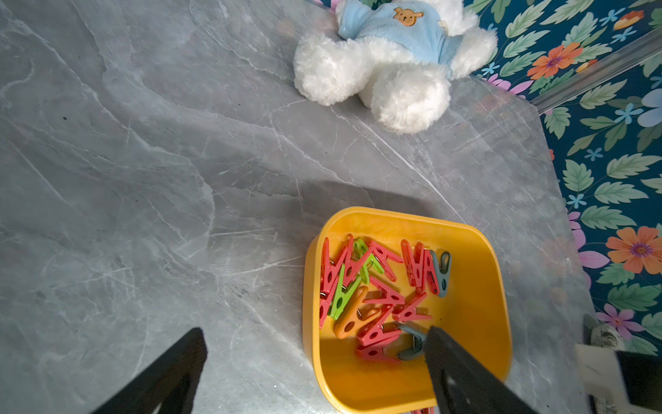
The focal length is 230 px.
Fingertips to the box at (393, 215), what's the distance? Reply in plain English.
Right now, the box at (393, 215) is 6.7in from the gripper tips.
Fingertips to the clothespins at (391, 298), what's the distance? Reply in plain English.
Right now, the clothespins at (391, 298) is 8.2in from the gripper tips.
